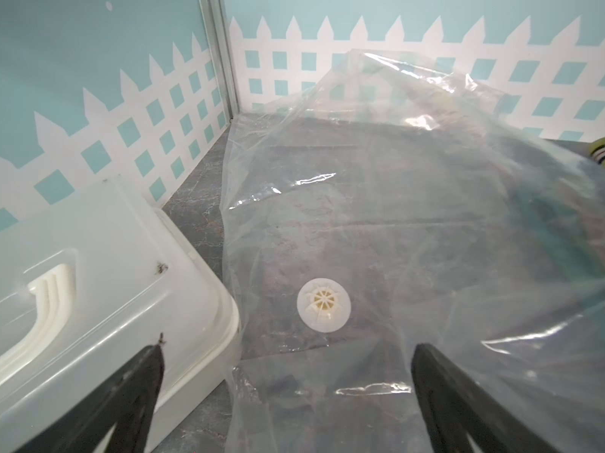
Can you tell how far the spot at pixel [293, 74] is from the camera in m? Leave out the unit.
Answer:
0.516
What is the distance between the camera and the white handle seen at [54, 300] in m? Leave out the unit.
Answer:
0.125
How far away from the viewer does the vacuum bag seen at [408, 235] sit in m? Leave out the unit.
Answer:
0.328
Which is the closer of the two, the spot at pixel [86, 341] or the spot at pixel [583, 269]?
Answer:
spot at pixel [86, 341]
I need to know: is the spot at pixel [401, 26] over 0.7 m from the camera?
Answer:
no
